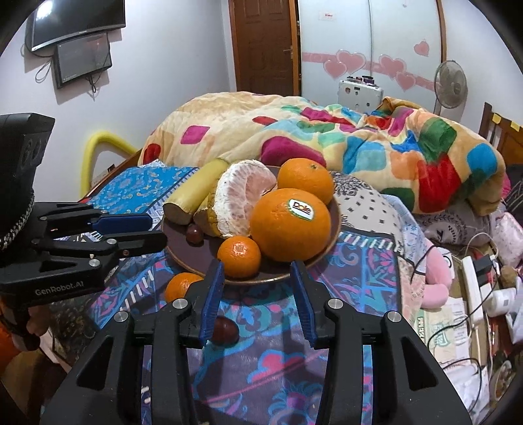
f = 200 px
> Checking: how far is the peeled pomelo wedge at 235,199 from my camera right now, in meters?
0.180 meters
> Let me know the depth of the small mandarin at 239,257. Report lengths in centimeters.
14.4 centimeters
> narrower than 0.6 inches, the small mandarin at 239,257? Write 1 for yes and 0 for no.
0
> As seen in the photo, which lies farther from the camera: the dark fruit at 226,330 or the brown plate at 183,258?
the brown plate
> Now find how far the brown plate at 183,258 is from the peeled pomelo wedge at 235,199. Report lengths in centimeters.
7.0 centimeters
